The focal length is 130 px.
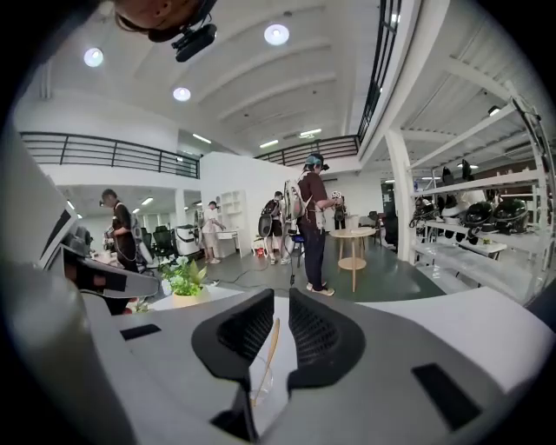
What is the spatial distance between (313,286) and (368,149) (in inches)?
163.56

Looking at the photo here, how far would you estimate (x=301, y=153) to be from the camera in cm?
527.5

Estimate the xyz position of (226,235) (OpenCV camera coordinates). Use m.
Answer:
(-1.572, 0.355, 3.622)

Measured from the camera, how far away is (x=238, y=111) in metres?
5.235

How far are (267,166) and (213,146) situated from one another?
4.957 metres

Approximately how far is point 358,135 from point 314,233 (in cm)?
556.6

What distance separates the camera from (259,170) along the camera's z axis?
3.978m

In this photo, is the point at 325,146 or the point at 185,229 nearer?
the point at 185,229

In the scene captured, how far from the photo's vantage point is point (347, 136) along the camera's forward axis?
4.551m

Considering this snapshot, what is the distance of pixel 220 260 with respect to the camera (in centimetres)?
362.7

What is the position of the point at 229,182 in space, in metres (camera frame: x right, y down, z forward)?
(-1.765, -1.439, 4.269)

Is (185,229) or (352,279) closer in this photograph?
(352,279)

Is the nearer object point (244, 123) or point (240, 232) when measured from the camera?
point (240, 232)

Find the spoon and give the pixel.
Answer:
(274, 337)

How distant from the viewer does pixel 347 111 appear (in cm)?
510.6

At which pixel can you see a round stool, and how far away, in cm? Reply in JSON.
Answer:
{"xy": [353, 249], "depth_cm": 158.0}

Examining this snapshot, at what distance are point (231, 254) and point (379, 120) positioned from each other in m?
5.480

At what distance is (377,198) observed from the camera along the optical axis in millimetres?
5315

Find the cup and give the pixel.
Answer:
[260, 382]

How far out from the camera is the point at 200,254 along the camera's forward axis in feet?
12.814
